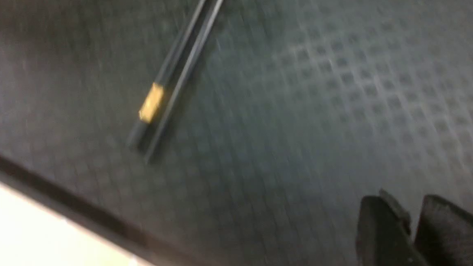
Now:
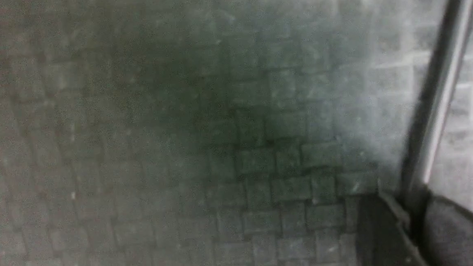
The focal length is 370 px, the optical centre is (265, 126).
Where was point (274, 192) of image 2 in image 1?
[123, 40]
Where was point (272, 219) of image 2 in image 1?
[125, 55]
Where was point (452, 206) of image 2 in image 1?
on the gripper
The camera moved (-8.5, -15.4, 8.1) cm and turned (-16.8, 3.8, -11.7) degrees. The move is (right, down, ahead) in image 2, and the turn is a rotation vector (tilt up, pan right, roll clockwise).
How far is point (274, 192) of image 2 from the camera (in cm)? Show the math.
In image 1: (123, 40)
Lens distortion: small
Without the rotation = (123, 40) rotated by (16.8, -3.8, 11.7) degrees = (108, -127)
Parallax in y = -127 - 192 = -319 px
Pixels from centre = -127 - 126 = -253 px
Depth = (focal length × move down - pixels from centre × move ahead) / parallax = (370 × (-15.4) - (-253) × 8.1) / (-319) = (-5698 - (-2049.3)) / (-319) = -3648.7 / (-319) = 11.4 cm
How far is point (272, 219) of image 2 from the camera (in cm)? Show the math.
In image 1: (125, 55)
Lens distortion: small
Without the rotation = (125, 55) rotated by (16.8, -3.8, 11.7) degrees = (109, -107)
Parallax in y = -107 - 219 = -326 px
Pixels from centre = -107 - 126 = -233 px
Depth = (focal length × move down - pixels from centre × move ahead) / parallax = (370 × (-15.4) - (-233) × 8.1) / (-326) = (-5698 - (-1887.3)) / (-326) = -3810.7 / (-326) = 11.7 cm
